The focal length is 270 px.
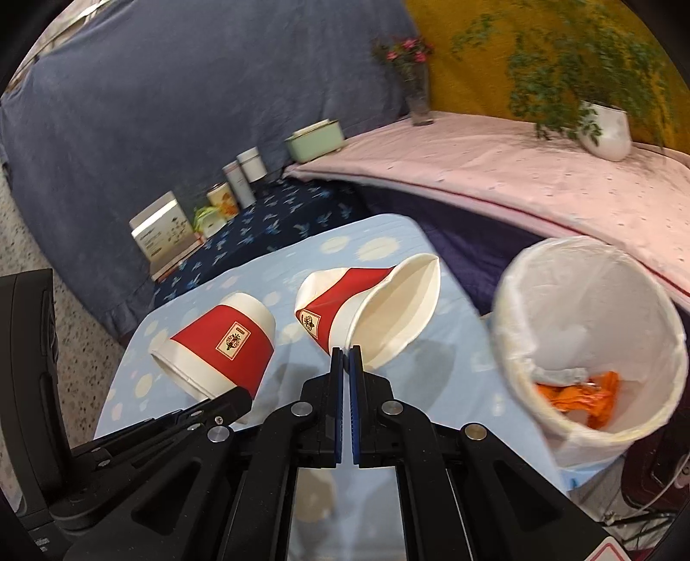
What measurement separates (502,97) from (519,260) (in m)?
0.889

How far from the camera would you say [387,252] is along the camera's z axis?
0.375 metres

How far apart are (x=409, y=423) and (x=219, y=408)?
0.374 feet

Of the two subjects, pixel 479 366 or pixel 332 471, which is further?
pixel 479 366

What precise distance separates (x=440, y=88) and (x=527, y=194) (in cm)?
91.7

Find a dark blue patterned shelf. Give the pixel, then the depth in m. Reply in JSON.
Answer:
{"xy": [258, 220], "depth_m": 0.778}

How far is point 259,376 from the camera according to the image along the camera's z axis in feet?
0.602

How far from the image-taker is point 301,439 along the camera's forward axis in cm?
7.0

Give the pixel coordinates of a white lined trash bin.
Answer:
[591,337]

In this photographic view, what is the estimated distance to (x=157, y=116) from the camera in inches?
23.68

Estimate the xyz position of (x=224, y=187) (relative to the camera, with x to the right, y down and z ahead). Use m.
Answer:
(-0.440, -0.373, 0.841)

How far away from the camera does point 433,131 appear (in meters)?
0.758

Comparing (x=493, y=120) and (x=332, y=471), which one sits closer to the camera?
(x=332, y=471)

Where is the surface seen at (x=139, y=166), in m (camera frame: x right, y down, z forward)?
(-0.735, -0.438, 0.655)

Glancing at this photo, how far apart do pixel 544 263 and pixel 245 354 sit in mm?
333

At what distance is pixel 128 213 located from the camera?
699 mm

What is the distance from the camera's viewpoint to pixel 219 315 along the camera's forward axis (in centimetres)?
18.4

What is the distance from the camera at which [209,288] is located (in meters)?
0.486

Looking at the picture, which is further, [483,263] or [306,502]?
[483,263]

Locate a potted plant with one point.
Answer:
(604,129)
